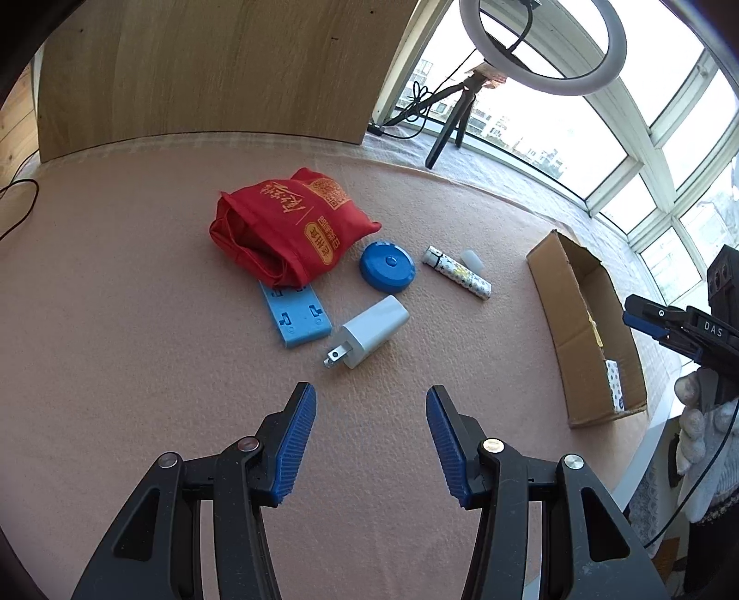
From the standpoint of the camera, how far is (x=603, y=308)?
0.361m

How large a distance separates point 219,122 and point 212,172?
0.363ft

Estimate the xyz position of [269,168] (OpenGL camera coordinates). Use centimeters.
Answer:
(-11.4, 16.5, -27.6)

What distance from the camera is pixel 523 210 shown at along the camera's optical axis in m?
0.469

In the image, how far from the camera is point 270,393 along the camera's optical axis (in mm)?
172

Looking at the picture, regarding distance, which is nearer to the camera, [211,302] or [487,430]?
[211,302]

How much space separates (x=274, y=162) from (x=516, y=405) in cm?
36.8

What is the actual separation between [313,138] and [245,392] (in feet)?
1.141

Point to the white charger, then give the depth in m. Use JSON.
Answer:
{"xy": [369, 330], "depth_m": 0.180}

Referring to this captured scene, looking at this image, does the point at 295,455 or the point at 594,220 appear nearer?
the point at 295,455

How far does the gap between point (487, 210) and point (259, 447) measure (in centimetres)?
44.0

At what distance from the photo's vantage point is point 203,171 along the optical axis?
243 mm

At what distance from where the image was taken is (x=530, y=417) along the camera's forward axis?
23.6 cm

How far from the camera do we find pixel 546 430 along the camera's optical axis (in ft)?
0.775

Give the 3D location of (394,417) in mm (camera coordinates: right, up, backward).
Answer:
(17, -73, -194)

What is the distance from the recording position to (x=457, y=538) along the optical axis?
15.8 cm

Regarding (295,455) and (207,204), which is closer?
(295,455)

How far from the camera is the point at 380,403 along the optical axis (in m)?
0.195
